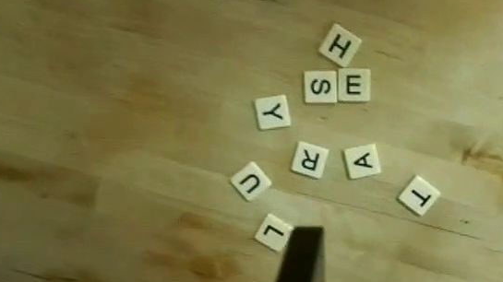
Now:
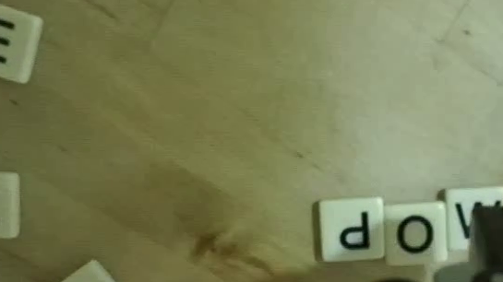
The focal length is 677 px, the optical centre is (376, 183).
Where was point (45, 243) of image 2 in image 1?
[394, 172]
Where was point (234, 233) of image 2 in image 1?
[479, 145]
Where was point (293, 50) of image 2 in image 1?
[487, 48]
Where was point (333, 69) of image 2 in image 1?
out of view
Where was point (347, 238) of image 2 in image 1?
out of view
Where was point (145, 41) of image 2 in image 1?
[417, 65]
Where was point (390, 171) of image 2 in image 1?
out of view
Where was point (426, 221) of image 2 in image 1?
out of view
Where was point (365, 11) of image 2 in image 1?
out of view
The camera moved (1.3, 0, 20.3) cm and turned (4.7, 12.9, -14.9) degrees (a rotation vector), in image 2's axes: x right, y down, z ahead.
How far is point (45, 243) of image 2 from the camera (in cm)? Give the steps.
Same point in image 1: (394, 172)
Lens distortion: small
Without the rotation = (394, 172) rotated by (-4.7, -12.9, 14.9) degrees = (236, 213)
Shift in x = 236 - 45 = 191 px
Pixels from centre = 236 - 376 = -140 px
Depth = (focal length × move right - pixels from centre × move ahead) / shift = (677 × 1.3 - (-140) × 20.3) / 191 = (880.1 - (-2842)) / 191 = 3722.1 / 191 = 19.5 cm
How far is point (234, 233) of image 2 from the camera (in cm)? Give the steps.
Same point in image 1: (479, 145)
Lens distortion: small
Without the rotation = (479, 145) rotated by (-4.7, -12.9, 14.9) degrees = (326, 208)
Shift in x = 326 - 234 = 92 px
Pixels from centre = 326 - 376 = -50 px
Depth = (focal length × move right - pixels from centre × move ahead) / shift = (677 × 1.3 - (-50) × 20.3) / 92 = (880.1 - (-1015)) / 92 = 1895.1 / 92 = 20.6 cm
